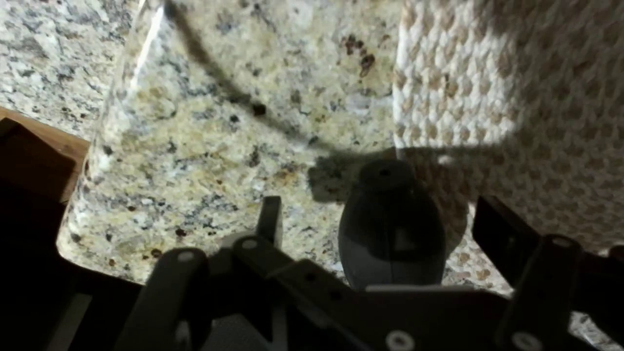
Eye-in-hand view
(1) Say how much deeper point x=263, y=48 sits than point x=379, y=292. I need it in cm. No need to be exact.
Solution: By about 5 centimeters.
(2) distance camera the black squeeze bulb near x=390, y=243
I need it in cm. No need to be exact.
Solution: Its depth is about 15 centimeters.
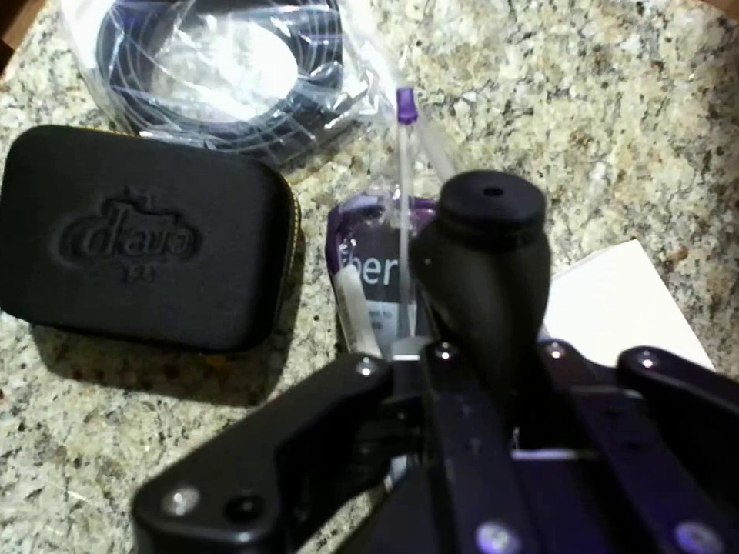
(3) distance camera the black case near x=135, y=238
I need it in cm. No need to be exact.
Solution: Its depth is about 26 centimeters.
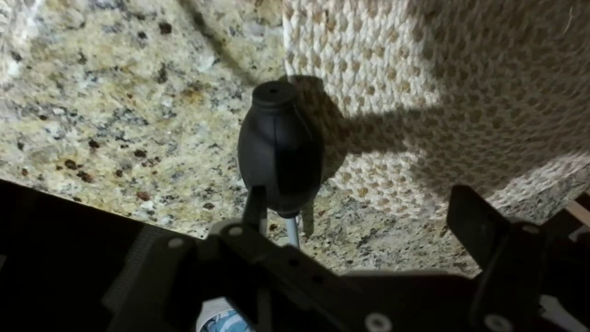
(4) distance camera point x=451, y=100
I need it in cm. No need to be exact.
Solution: Its depth is about 25 centimeters.
